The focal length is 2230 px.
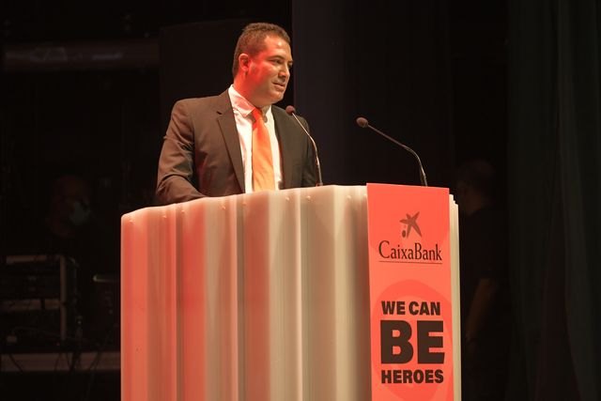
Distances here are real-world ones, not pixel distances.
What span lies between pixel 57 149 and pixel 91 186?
1.26m

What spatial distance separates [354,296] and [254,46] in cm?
193

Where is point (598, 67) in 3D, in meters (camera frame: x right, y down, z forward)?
(1.29, -0.58, 9.67)

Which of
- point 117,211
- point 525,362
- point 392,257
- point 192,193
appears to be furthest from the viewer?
point 117,211

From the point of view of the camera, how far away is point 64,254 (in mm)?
13750

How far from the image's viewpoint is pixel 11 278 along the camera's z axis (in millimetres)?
13163

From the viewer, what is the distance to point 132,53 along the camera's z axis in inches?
658

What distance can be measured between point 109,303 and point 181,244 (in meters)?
7.50

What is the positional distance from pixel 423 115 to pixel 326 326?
5478 millimetres

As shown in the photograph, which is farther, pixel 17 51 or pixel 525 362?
pixel 17 51

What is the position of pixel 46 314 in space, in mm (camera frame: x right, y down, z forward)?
(-1484, 664, 13048)

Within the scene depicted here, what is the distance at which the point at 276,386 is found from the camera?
17.0 ft

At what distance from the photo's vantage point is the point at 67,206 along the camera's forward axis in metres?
14.1

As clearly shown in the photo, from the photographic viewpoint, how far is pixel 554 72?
987 cm

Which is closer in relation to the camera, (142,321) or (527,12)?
(142,321)

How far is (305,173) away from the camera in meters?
7.00

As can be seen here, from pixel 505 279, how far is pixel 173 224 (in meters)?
5.00

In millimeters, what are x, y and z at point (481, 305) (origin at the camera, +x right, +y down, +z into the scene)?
(826, 480, 10199)

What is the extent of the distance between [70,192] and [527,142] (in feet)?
16.7

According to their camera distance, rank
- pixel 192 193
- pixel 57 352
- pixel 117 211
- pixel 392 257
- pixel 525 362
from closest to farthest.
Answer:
1. pixel 392 257
2. pixel 192 193
3. pixel 525 362
4. pixel 57 352
5. pixel 117 211

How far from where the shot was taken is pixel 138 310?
5.93m

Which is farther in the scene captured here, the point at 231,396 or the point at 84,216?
the point at 84,216

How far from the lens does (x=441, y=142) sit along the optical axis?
1062cm
